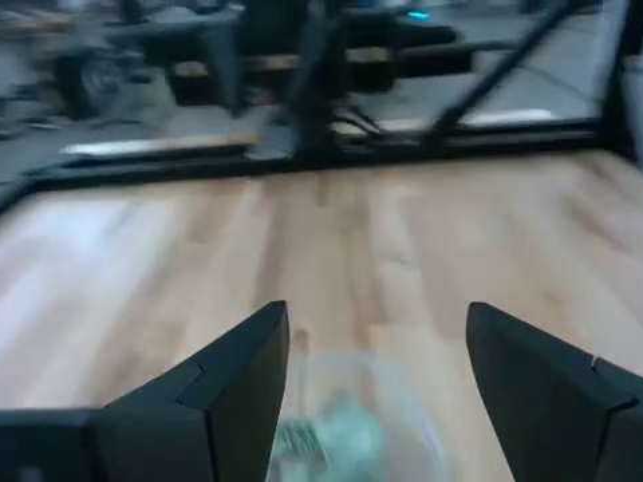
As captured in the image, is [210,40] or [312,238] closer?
[210,40]

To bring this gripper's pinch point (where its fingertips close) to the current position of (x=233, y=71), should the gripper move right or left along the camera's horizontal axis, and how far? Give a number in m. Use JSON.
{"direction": "left", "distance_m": 0.081}

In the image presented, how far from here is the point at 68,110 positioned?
3.351m

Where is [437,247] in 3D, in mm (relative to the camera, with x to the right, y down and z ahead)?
(105, 6, 389)

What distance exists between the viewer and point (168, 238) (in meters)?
0.445

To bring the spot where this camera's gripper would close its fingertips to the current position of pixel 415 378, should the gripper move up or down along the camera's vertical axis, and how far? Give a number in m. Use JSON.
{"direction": "down", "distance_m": 0.067}

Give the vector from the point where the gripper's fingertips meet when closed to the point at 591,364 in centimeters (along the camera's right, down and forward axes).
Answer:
(3.0, 0.1, -3.9)

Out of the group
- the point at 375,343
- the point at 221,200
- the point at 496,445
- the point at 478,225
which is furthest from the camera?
the point at 221,200

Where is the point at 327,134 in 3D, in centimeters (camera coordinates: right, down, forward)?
(0.8, -13.0, 53.0)

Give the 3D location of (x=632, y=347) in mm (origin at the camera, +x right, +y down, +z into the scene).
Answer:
(206, 70, 274)

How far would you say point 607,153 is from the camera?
52.5 cm

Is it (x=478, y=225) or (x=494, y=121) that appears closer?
(x=478, y=225)

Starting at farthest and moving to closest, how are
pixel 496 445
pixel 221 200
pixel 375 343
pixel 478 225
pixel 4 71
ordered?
1. pixel 4 71
2. pixel 221 200
3. pixel 478 225
4. pixel 375 343
5. pixel 496 445

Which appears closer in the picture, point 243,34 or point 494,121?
point 243,34

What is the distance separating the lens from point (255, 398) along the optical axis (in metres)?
0.077

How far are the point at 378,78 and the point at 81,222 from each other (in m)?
0.360

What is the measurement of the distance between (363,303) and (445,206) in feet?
0.568

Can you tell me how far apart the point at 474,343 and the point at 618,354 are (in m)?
0.239

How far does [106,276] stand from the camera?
1.299 ft

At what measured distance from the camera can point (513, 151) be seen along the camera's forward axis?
0.534 metres

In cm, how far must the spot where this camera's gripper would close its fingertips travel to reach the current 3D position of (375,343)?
19.7

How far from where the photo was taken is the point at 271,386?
3.43 inches

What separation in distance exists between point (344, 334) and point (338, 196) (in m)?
0.218

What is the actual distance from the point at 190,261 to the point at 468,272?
247 millimetres

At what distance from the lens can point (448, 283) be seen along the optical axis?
0.345 meters

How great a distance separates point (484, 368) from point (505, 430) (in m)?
0.013

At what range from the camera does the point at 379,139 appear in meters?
0.537
